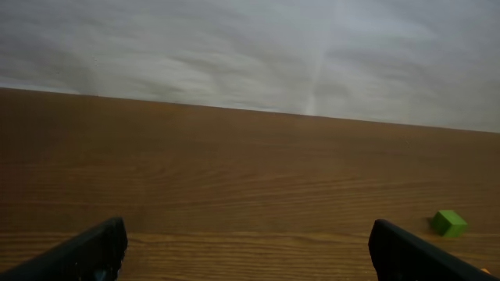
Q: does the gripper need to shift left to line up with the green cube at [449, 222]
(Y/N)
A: N
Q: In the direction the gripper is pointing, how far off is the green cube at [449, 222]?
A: 209mm
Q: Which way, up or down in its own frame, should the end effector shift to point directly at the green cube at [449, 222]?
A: down
